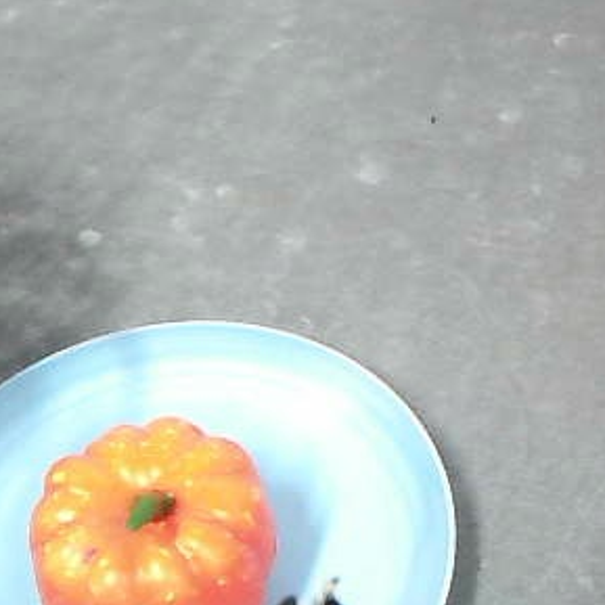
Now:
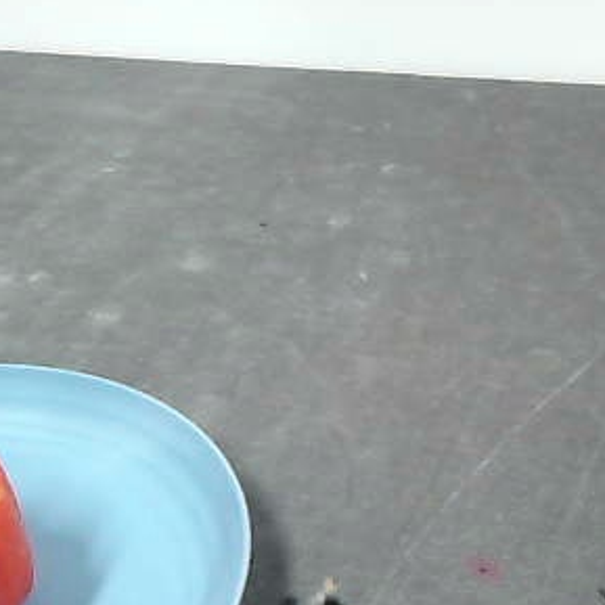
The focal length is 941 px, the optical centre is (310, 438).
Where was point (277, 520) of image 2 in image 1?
[466, 476]
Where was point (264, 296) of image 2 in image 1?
[440, 216]
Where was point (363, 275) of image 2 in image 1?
[536, 188]
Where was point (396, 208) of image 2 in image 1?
[569, 97]
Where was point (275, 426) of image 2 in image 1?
[458, 372]
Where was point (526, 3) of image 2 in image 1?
out of view
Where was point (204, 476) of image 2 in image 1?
[405, 442]
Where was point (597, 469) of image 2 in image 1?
out of view
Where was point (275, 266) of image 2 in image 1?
[449, 178]
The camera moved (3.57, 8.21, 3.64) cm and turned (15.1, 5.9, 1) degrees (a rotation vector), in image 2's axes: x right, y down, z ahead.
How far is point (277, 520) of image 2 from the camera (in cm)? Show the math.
Match in image 1: (466, 476)
Lens distortion: small
With the camera's turn undone = (466, 476) rotated by (-15.1, -5.9, -1) degrees = (375, 729)
Shift in y = 729 − 520 = 209 px
Pixels from centre = 729 − 438 = 291 px
Depth = (focal length × move down − pixels from centre × move ahead) / shift = (941 × 8.21 − 291 × 3.64) / 209 = (7725.61 − 1059.24) / 209 = 6666.37 / 209 = 31.9 cm
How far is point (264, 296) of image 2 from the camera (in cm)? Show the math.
Match in image 1: (440, 216)
Lens distortion: small
With the camera's turn undone = (440, 216) rotated by (-15.1, -5.9, -1) degrees = (338, 468)
Shift in y = 468 − 296 = 172 px
Pixels from centre = 468 − 438 = 30 px
Depth = (focal length × move down − pixels from centre × move ahead) / shift = (941 × 8.21 − 30 × 3.64) / 172 = (7725.61 − 109.2) / 172 = 7616.41 / 172 = 44.3 cm
